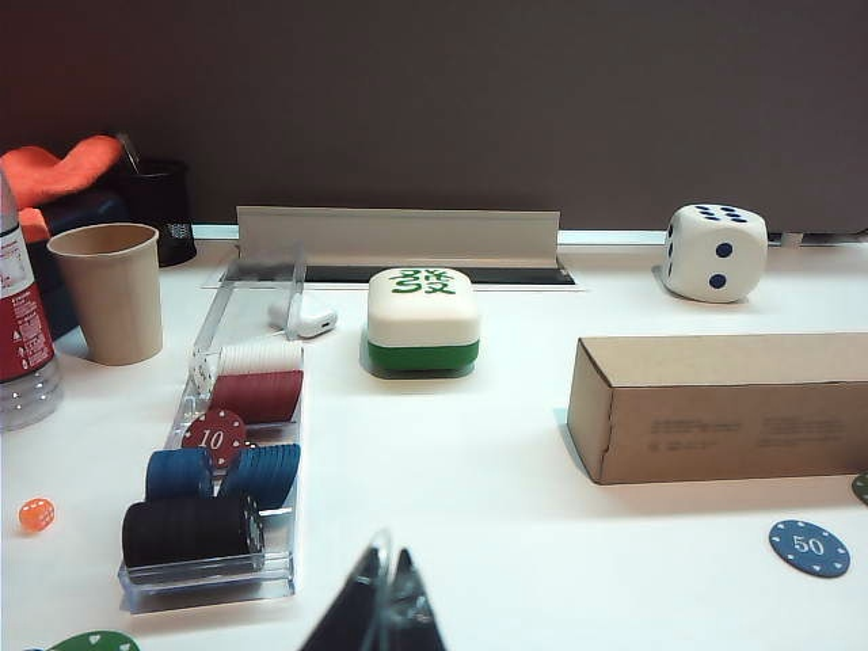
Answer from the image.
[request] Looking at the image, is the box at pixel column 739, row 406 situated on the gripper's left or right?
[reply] right
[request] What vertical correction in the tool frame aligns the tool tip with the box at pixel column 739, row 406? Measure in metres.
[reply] 0.13 meters down
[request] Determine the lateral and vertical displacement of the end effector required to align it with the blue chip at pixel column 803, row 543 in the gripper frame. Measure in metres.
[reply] 0.20 meters to the right, then 0.18 meters down
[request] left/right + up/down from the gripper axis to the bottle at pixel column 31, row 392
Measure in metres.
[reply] 0.26 meters to the left, then 0.15 meters down
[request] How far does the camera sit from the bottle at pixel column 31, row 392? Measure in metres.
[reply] 0.40 meters
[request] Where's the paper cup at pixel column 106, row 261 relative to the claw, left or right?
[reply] left
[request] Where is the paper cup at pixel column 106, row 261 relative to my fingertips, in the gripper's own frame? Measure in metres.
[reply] 0.23 meters to the left, then 0.09 meters down, then 0.33 meters forward
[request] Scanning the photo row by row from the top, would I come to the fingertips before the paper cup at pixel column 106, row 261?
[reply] no
